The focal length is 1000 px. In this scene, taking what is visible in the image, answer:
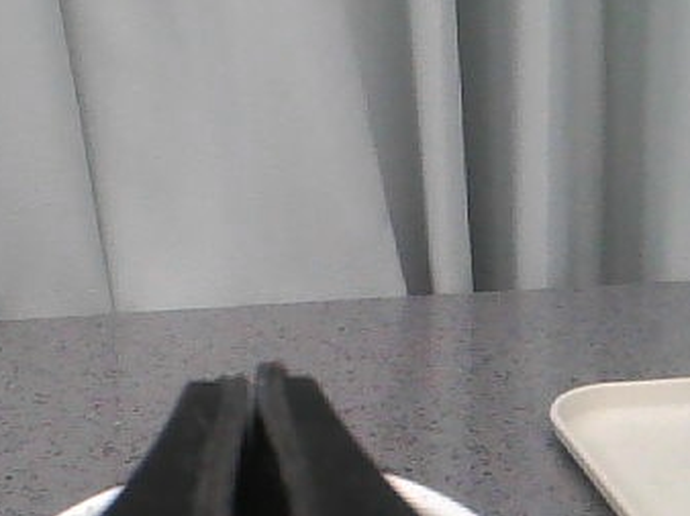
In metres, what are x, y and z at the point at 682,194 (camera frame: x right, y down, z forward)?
(0.216, -0.041, 0.670)

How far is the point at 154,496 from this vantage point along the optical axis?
0.293 ft

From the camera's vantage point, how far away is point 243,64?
24.23 inches

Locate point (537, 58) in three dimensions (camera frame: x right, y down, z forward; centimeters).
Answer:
(12.1, -12.6, 64.1)

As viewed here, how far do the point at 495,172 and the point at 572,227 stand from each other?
2.49 inches

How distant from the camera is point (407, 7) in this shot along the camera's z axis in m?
0.626

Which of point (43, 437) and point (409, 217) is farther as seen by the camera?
point (409, 217)

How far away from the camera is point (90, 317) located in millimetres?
632

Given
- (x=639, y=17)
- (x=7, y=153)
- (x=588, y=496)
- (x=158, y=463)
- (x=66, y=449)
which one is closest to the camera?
(x=158, y=463)

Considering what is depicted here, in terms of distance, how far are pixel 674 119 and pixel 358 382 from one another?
29.4 centimetres

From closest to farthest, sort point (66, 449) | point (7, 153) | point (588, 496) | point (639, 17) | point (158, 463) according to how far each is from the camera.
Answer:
point (158, 463), point (588, 496), point (66, 449), point (7, 153), point (639, 17)

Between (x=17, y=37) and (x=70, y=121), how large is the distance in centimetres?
6.0

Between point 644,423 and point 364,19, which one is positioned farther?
point 364,19

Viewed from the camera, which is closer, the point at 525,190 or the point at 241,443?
the point at 241,443

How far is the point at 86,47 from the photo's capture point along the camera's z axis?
61.2cm

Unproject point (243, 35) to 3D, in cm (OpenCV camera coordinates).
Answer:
(-6.2, -13.8, 61.1)

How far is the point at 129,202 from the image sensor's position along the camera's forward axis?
63.4 centimetres

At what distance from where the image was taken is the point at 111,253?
0.639 meters

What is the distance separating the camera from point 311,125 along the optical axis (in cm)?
62.7

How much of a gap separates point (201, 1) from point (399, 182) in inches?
6.78

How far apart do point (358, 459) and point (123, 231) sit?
0.559 m

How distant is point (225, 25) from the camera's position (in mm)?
609

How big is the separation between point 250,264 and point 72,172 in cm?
12.8
